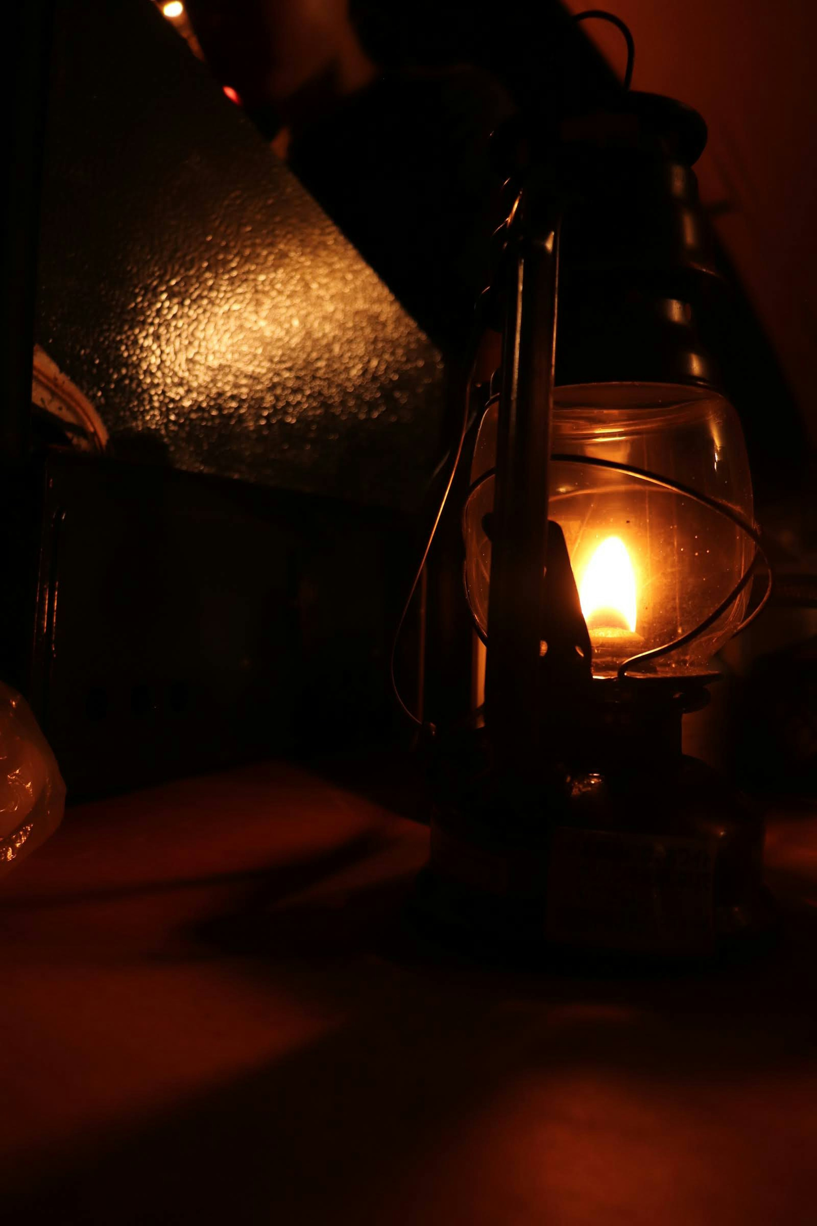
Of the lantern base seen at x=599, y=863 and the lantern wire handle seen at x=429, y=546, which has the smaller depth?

The lantern base

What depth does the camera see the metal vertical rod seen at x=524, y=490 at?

About 32.8 centimeters

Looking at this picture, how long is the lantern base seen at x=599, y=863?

About 8.9 centimeters

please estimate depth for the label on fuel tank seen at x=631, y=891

About 32.4 centimeters

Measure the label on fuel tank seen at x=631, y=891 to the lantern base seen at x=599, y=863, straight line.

About 1.1 centimeters

